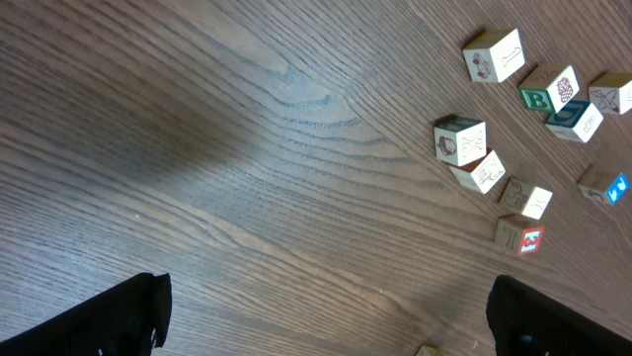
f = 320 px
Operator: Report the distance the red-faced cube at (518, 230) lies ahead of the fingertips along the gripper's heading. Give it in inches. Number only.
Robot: 8.0
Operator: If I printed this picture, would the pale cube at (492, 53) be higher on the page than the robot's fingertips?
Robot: yes
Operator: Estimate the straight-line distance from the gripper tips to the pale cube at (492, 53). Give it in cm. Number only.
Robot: 23.7
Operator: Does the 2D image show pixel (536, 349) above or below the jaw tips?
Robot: below
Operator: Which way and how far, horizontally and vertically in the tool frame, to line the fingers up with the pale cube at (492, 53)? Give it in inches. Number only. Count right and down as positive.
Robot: 5.3, -2.0
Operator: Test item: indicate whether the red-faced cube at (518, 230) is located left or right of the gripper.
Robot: right
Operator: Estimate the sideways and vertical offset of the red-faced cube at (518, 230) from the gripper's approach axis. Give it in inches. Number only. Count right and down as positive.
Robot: 8.2, 4.7
